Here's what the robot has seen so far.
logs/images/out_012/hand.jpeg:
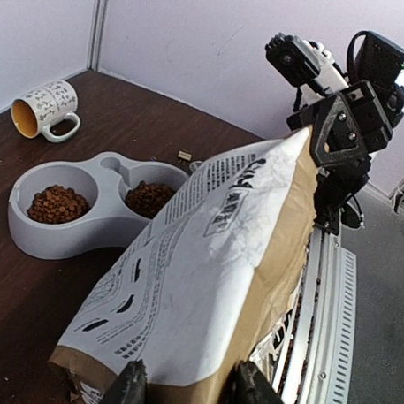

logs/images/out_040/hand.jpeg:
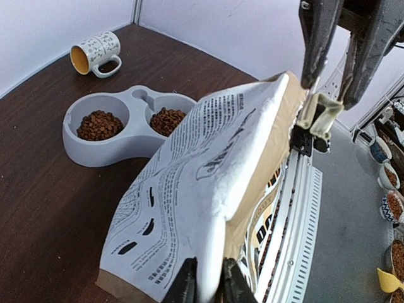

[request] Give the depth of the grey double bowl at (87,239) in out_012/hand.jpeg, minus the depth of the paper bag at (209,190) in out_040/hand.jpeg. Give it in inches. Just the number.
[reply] 11.3
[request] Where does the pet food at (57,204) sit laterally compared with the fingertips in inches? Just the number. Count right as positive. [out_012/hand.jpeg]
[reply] -7.6
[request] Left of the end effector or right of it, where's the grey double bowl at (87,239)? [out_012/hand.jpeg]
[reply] left
